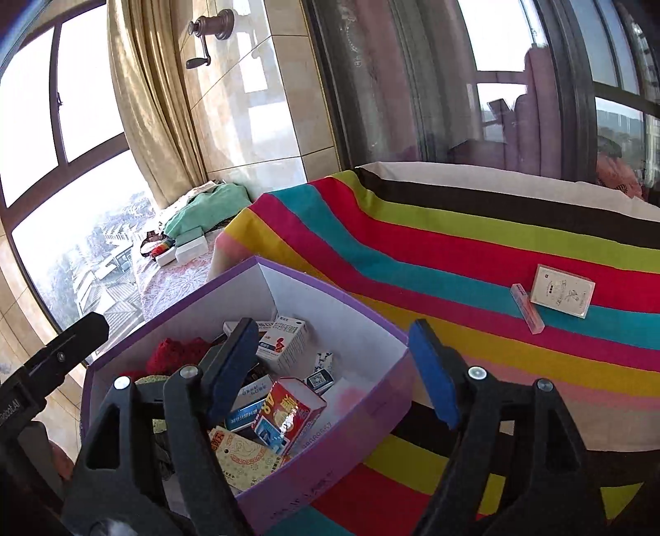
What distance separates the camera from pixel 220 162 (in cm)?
80.6

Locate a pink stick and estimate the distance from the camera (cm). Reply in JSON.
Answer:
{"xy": [527, 308], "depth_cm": 26.6}

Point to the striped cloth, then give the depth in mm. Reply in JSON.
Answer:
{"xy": [454, 256], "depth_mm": 390}

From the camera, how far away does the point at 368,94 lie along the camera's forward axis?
0.505 metres

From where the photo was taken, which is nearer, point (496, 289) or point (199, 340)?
point (199, 340)

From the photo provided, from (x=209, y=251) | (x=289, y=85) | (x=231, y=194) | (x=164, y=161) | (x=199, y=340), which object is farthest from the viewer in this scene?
(x=164, y=161)

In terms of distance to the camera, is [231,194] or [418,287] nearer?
[418,287]

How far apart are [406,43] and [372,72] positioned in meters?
0.124

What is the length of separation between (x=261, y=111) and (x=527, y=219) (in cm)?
58.9

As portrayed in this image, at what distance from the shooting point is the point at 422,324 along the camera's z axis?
4.05 inches

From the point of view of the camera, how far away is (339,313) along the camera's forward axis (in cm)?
23.7

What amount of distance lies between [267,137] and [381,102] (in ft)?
0.919

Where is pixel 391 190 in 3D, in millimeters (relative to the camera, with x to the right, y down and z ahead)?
(109, -125, 458)

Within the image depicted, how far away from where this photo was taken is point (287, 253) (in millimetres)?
351

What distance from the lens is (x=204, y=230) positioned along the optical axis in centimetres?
62.0

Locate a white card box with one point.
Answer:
(563, 291)

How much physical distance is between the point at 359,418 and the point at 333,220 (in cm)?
31.1

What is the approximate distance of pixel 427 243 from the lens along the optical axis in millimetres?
422

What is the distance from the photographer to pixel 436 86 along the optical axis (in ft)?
1.226

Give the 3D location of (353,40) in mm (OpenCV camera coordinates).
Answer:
(49, -535, 455)

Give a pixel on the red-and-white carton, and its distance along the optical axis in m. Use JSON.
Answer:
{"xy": [289, 417], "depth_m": 0.155}
